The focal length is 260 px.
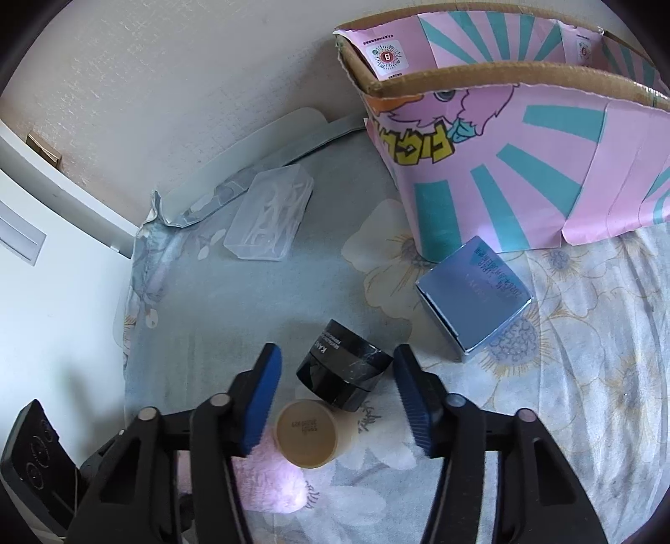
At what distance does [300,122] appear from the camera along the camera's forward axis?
0.220 metres

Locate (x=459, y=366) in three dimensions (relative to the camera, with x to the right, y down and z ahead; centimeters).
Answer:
(6.2, 4.0, 11.3)

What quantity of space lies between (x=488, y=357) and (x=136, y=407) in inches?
13.36

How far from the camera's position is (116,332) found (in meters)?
0.226

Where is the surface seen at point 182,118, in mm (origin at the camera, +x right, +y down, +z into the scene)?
(-159, -173, 194)

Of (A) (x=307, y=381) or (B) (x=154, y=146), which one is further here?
(B) (x=154, y=146)

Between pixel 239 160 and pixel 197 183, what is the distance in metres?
0.067

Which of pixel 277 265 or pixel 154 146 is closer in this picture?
pixel 277 265

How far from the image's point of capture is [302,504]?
0.104m

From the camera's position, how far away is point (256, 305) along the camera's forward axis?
185mm

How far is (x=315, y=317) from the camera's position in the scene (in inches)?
6.28

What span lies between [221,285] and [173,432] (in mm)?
167

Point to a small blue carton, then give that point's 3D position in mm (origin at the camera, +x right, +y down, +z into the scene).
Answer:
(473, 297), at (55, 5, 92)

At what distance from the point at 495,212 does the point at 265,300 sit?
0.155 meters

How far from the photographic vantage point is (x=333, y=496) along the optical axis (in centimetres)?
10.9

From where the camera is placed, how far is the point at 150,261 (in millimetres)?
284

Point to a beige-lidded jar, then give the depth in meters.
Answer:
[305, 439], 0.104 meters

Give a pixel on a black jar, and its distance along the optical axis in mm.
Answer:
[344, 370], 104 mm

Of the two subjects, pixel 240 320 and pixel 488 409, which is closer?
pixel 488 409

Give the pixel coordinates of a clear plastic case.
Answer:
(270,218)

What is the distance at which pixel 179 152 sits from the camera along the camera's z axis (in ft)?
0.757
